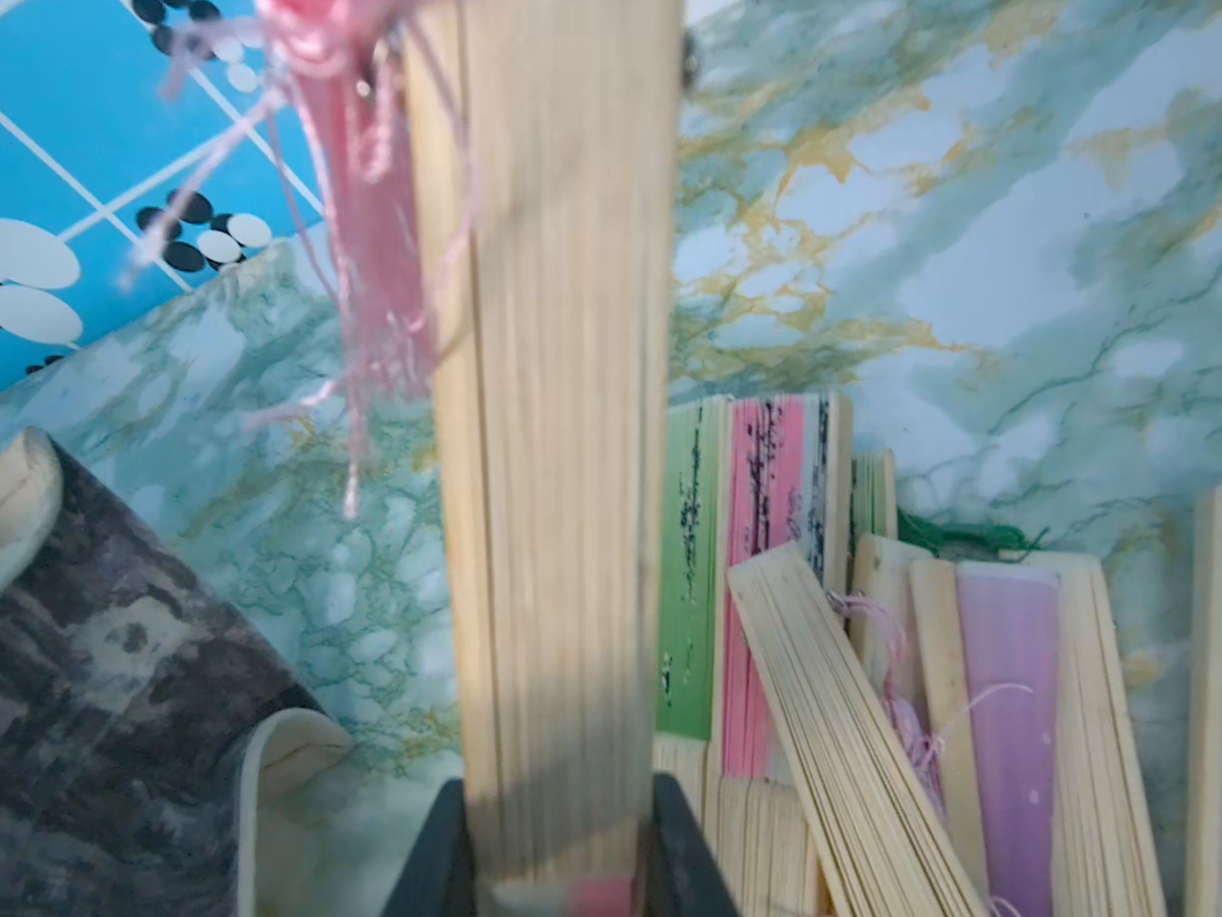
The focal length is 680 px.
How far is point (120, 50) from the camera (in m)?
0.344
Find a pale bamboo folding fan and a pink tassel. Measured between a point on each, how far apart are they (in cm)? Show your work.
Pale bamboo folding fan: at (555, 368), depth ≈ 6.5 cm
Pink tassel: at (354, 106), depth ≈ 5.7 cm
Offset in the image plane ≈ 2.6 cm
Depth offset = 6.5 − 5.7 = 0.8 cm
Straight-line distance = √(offset in the image plane² + depth offset²) = √(2.6² + 0.8²) = 2.7 cm
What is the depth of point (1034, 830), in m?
0.171
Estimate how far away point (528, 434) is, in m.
0.067
